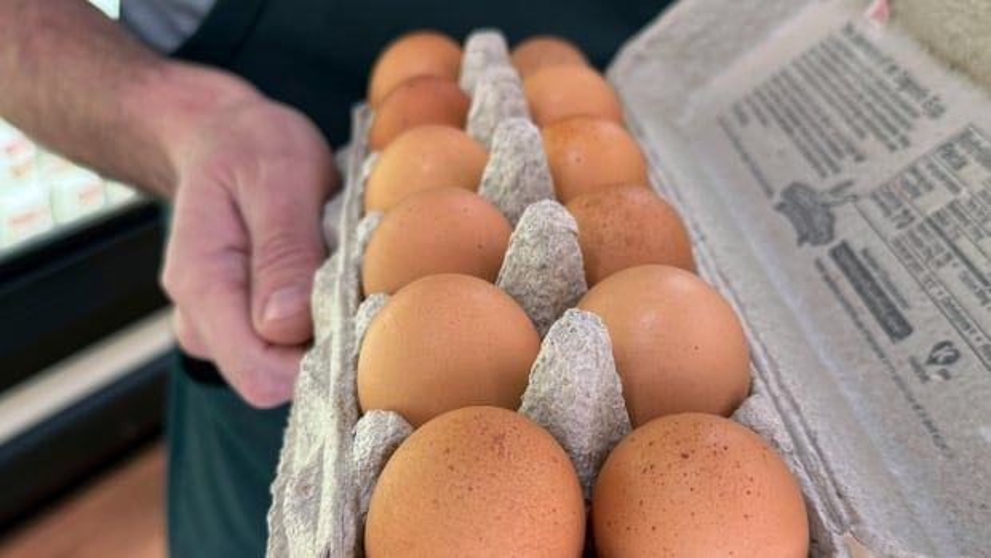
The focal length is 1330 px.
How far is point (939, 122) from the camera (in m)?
0.38
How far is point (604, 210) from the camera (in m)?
0.37
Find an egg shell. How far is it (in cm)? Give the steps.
Position in the image: (446, 349)
Edges: (358, 371), (534, 328)
Size in the image = √((534 − 358)² + (371 − 328)²) = 181 px
Physical size ≈ 4.5 cm
Distance = focal length × physical size / size in the image = 1330 × 4.5 / 181 = 33.1 cm
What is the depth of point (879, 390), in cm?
35.4
